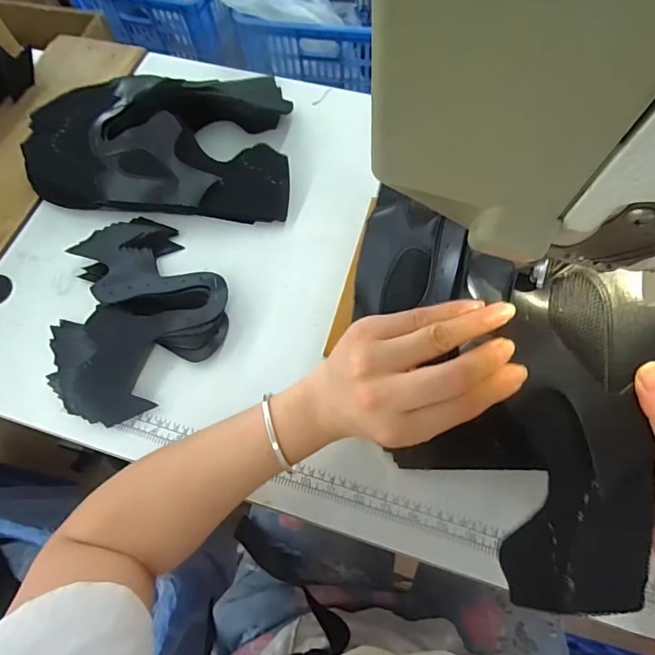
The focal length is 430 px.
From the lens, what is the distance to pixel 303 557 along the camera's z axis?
567 mm

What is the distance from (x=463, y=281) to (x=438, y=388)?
0.078 meters

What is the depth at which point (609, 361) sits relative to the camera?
249 millimetres

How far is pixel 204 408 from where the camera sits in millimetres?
446

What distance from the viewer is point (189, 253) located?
0.510m

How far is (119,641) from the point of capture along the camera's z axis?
0.806 ft

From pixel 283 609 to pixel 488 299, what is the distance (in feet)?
1.511

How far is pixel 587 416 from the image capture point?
0.250 meters

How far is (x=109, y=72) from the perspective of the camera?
625 millimetres

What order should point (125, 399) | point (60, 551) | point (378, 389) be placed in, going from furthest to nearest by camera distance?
point (125, 399) > point (60, 551) > point (378, 389)

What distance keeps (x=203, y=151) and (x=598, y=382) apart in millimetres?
459

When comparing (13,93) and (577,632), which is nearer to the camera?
(13,93)

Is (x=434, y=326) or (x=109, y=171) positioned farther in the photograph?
(x=109, y=171)

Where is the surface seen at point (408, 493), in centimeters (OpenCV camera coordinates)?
(7.5, 15.4, 40.1)

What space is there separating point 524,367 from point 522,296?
4.3cm

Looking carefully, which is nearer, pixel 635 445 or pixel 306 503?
pixel 635 445

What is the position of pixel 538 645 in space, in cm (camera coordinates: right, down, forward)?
(24.3, 36.5, 49.6)

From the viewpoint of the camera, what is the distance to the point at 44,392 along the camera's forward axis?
0.448 m

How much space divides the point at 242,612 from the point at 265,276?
40.2 centimetres

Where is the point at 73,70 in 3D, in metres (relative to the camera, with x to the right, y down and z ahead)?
(-0.374, -0.379, 0.641)

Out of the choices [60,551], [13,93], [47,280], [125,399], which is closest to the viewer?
[60,551]

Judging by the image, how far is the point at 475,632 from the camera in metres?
0.517

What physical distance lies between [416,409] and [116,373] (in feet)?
1.129
